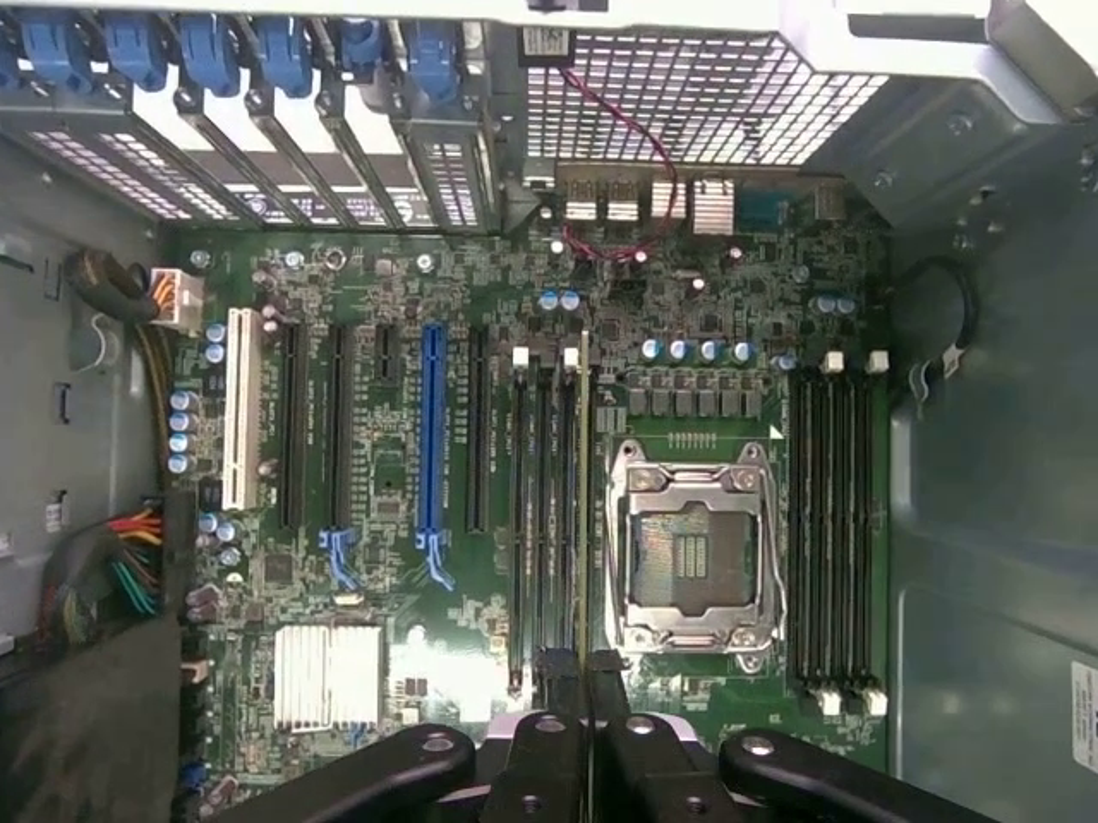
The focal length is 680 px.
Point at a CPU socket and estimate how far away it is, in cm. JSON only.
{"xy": [695, 583], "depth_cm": 30.1}
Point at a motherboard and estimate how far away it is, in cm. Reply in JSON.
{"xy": [467, 455], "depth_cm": 30.1}
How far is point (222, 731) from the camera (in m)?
0.294
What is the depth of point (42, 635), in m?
0.224
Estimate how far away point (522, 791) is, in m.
0.081
